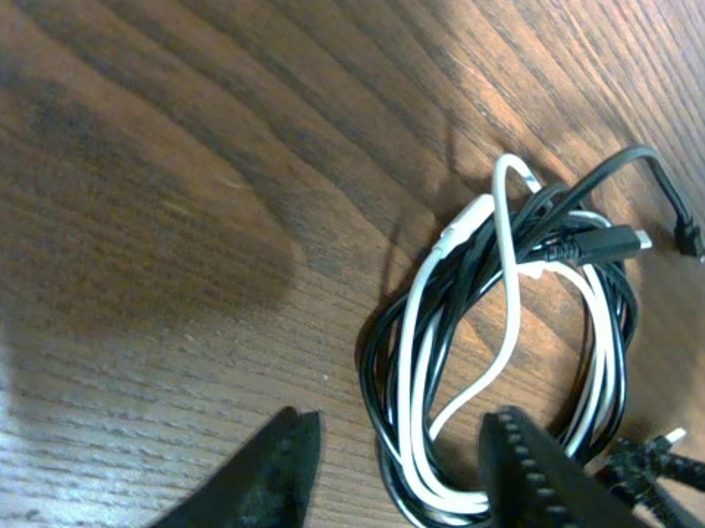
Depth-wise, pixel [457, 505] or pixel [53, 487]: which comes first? pixel [53, 487]
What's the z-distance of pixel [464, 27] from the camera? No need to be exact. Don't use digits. thirteen centimetres
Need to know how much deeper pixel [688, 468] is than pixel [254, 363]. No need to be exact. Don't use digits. six centimetres
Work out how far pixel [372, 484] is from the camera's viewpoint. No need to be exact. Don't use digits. fifteen centimetres
